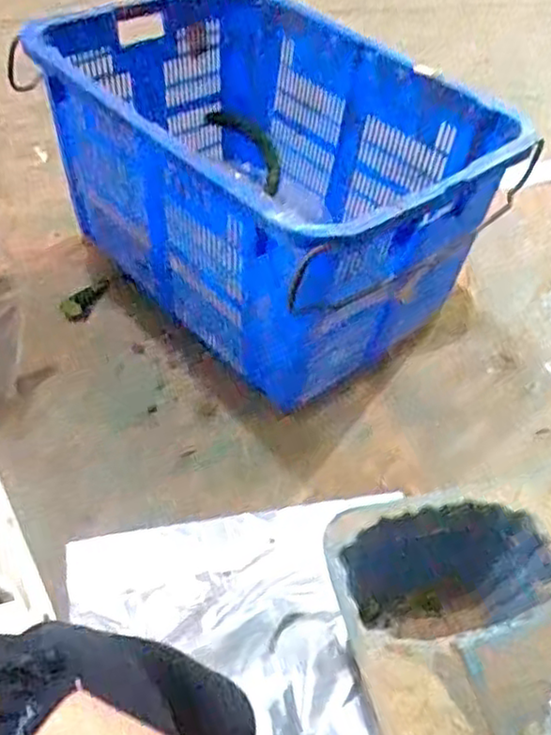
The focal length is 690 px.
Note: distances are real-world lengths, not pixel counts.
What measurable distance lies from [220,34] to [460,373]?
74.5 cm

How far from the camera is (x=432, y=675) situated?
650mm

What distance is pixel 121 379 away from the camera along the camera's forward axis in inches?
41.99

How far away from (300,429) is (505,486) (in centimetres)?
33.0

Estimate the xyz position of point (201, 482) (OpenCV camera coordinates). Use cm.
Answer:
(-10.2, 15.8, 94.6)

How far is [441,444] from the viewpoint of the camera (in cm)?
104.5

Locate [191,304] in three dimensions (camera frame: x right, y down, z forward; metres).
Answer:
(-0.130, -0.097, 1.075)

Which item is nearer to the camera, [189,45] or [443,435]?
[443,435]

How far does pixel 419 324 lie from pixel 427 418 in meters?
0.178

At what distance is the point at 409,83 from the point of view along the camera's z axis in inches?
46.86

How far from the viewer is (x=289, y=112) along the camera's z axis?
1327 millimetres

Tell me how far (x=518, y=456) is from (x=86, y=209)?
781mm

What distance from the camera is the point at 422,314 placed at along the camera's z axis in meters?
1.162

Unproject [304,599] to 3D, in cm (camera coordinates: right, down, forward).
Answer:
(3.6, 28.4, 84.1)

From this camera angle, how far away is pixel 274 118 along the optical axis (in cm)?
133.4

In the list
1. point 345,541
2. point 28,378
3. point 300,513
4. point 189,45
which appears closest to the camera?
point 345,541

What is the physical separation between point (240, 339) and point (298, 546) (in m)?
0.327

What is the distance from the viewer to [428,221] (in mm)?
886

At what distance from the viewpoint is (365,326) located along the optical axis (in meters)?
1.007

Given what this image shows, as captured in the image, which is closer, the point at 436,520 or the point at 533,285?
the point at 436,520

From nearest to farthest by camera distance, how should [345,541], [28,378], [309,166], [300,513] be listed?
[345,541] → [300,513] → [28,378] → [309,166]

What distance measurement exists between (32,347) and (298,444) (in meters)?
0.421

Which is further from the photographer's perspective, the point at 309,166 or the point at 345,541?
the point at 309,166
